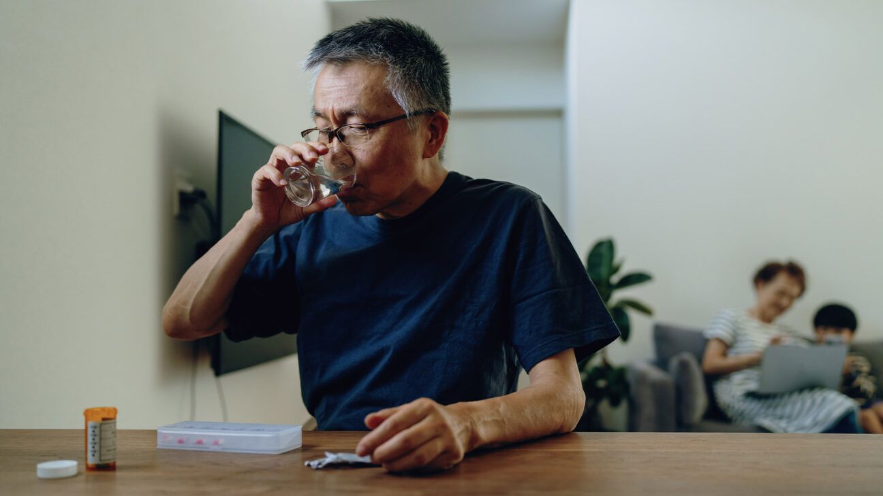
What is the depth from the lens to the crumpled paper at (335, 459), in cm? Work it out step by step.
Edge pixels: (305, 462), (370, 457)
Physical span parallel to the image plane ≈ 7.6 cm
Span in the image = sqrt((370 - 305)^2 + (462 - 457)^2) = 65 px
Focal length ≈ 730 px
Depth = focal length * physical span / span in the image = 730 * 7.6 / 65 = 85.4 cm
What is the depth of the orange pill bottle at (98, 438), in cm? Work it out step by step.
Edge pixels: (100, 406), (100, 470)
Physical span parallel to the image plane ≈ 7.5 cm
Span in the image = 470 - 406 = 64 px
Depth = focal length * physical span / span in the image = 730 * 7.5 / 64 = 85.5 cm
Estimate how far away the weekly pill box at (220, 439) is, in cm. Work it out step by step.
Edge pixels: (156, 434), (301, 441)
Physical span parallel to the image plane ≈ 19.2 cm
Span in the image = sqrt((301 - 156)^2 + (441 - 434)^2) = 145 px
Depth = focal length * physical span / span in the image = 730 * 19.2 / 145 = 96.7 cm
